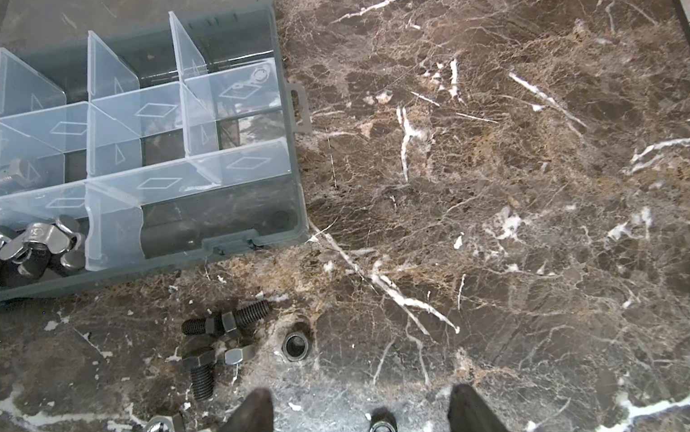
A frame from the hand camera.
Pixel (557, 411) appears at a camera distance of 22 cm.
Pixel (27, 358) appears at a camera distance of 26 cm.
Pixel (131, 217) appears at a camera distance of 27 cm.
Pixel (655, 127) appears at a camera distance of 27 cm.
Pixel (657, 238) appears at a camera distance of 24 cm.
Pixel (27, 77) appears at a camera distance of 28 cm.
